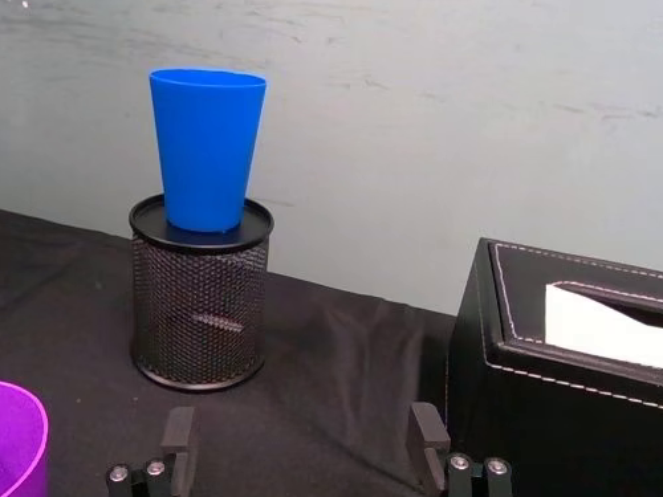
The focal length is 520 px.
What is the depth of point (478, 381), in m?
0.227
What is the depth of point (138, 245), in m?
0.287
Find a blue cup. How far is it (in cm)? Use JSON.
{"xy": [207, 110], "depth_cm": 25.4}
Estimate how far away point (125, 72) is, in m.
0.739
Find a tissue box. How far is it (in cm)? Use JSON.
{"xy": [590, 428], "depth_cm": 21.1}
